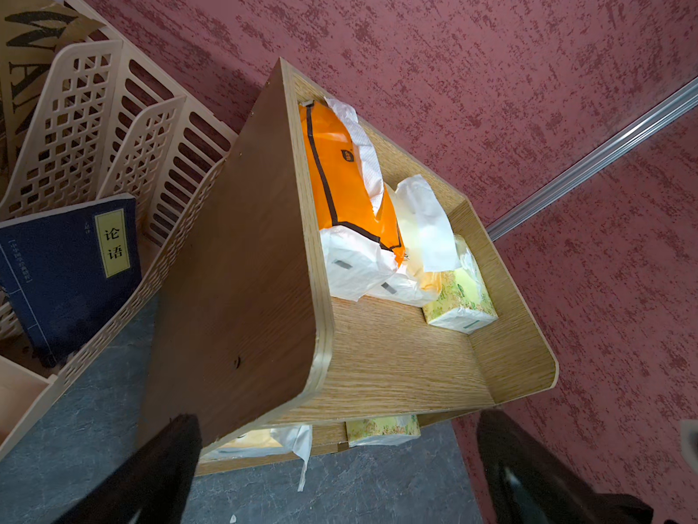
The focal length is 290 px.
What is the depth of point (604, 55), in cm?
51.9
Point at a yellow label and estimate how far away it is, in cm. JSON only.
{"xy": [108, 221], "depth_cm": 34.4}
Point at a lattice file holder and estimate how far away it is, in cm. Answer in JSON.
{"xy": [94, 106], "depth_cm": 35.7}
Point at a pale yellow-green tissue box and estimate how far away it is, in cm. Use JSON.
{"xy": [388, 430], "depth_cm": 35.2}
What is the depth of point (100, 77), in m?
0.341
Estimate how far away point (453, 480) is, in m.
0.689
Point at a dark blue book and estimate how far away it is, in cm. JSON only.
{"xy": [62, 257], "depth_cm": 31.9}
